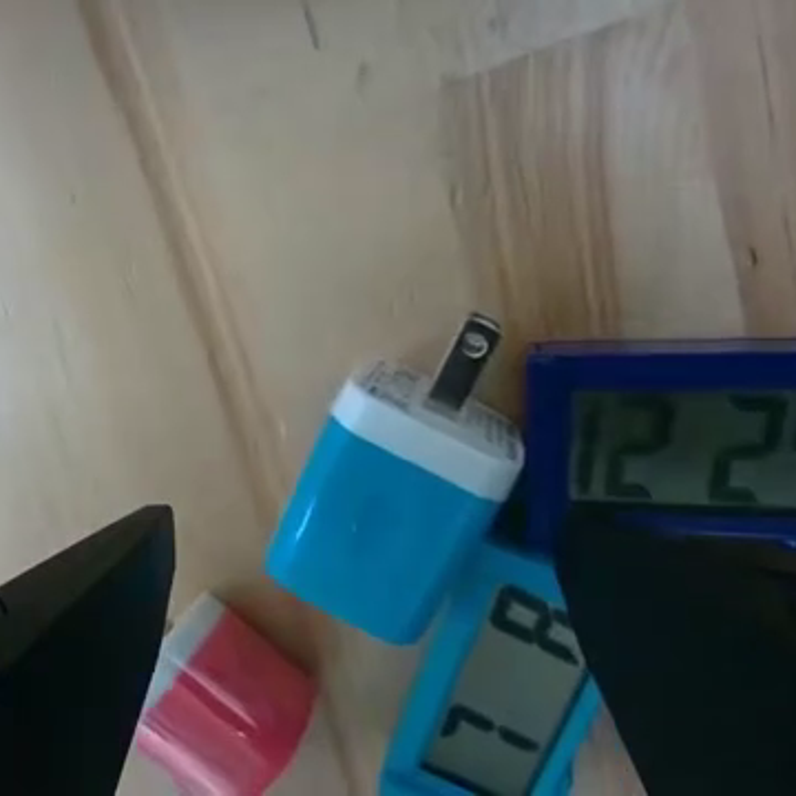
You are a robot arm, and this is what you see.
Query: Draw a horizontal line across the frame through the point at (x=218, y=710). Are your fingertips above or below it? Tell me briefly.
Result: The fingertips appear above the point at (x=218, y=710) in the frame.
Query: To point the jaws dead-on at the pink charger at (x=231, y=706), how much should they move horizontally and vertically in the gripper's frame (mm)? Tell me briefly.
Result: It needs 24 millimetres left and 49 millimetres down.
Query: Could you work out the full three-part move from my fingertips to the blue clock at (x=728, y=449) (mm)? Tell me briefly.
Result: Shift 60 millimetres right, 8 millimetres up and 12 millimetres forward.
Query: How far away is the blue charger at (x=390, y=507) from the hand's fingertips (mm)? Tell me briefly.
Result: 9 millimetres away.
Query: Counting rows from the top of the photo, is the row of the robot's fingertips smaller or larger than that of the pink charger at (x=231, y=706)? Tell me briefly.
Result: The row number is smaller for the robot's fingertips.
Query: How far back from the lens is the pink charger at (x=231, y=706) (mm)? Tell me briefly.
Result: The camera is 142 millimetres from the pink charger at (x=231, y=706).
